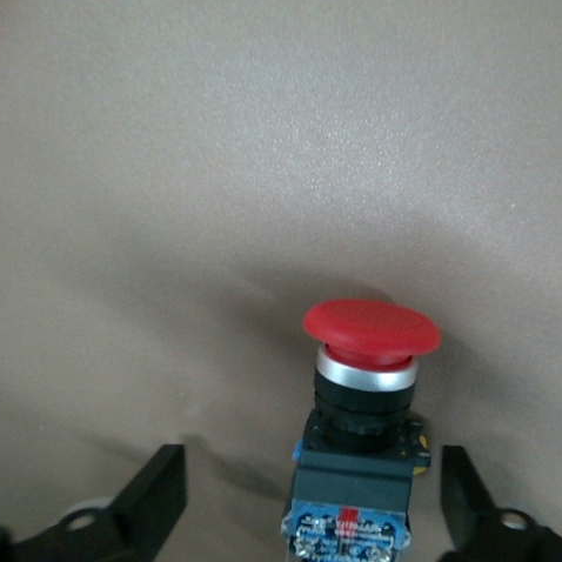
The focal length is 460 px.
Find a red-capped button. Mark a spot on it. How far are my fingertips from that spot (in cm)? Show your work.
Where the fingertips would meet: pixel (313, 457), depth ≈ 16.4 cm
Red-capped button: pixel (366, 333), depth ≈ 12.1 cm
Ahead = object depth − fingertip depth = 12.1 − 16.4 = -4.3 cm
Right of the fingertips ≈ 1.7 cm
Down from the fingertips ≈ -4.9 cm
Distance = √(ahead² + right² + down²) = √((-4.3)² + 1.7² + (-4.9)²) = 6.7 cm
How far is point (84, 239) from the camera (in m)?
0.148
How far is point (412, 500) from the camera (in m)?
0.157
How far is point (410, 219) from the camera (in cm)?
14.4
